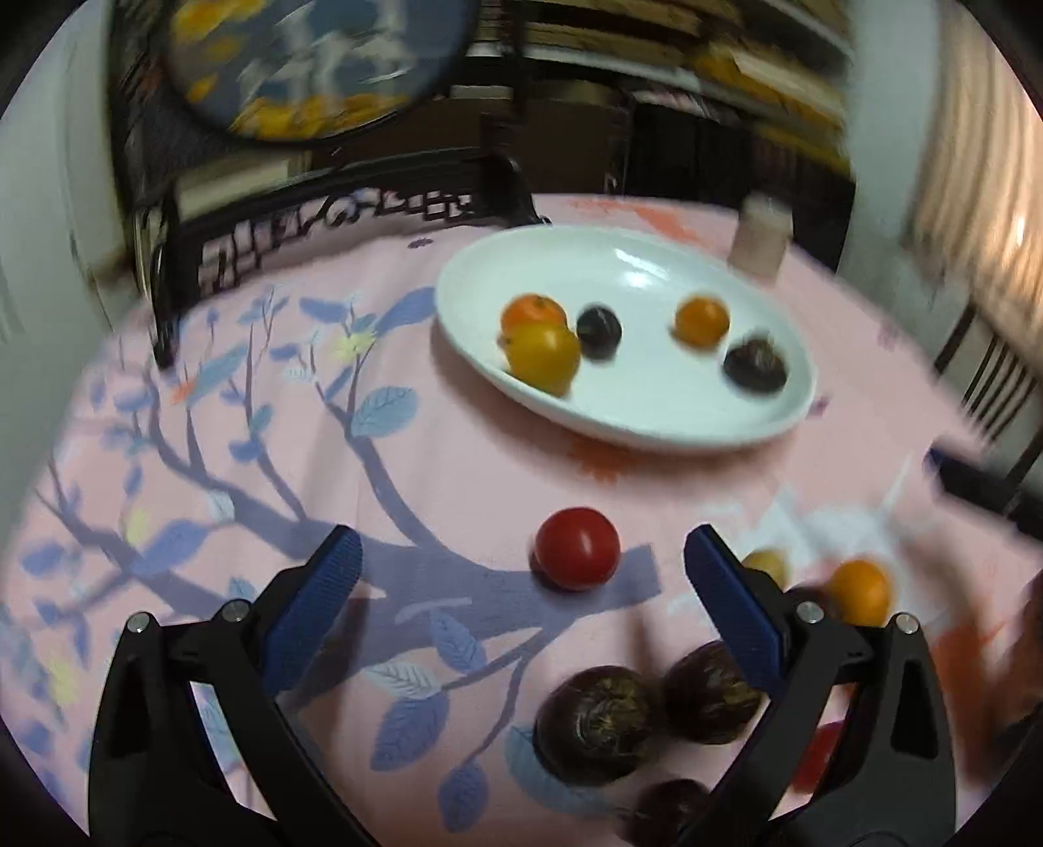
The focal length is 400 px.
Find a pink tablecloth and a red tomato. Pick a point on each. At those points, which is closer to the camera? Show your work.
Pink tablecloth: at (294, 404), depth ≈ 20.1 cm
Red tomato: at (577, 549), depth ≈ 13.1 cm
Compare the depths: 13.1 < 20.1
Closer: red tomato
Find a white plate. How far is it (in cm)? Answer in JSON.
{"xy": [652, 411], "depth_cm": 21.2}
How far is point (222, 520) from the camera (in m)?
0.148
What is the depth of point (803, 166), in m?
0.976
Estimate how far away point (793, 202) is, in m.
1.074
